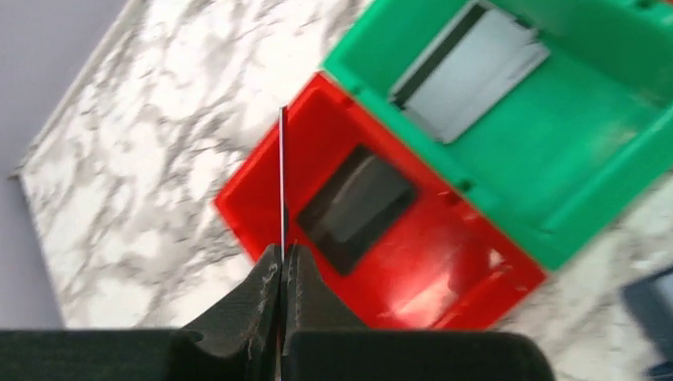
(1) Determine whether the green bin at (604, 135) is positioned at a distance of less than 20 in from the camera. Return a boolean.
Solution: True
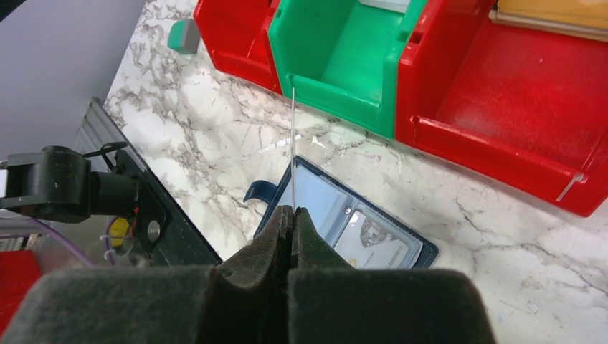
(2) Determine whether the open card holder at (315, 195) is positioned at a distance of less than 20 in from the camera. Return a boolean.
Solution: True
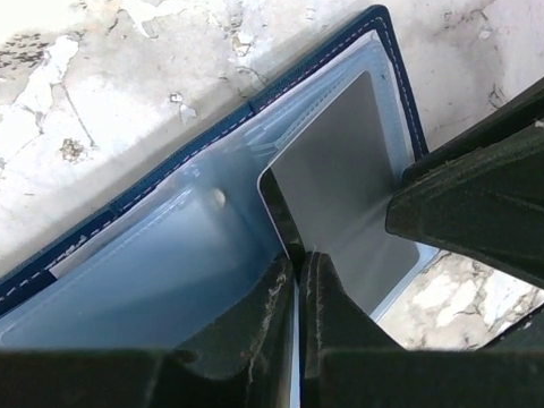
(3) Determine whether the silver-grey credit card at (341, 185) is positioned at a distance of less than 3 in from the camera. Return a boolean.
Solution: False
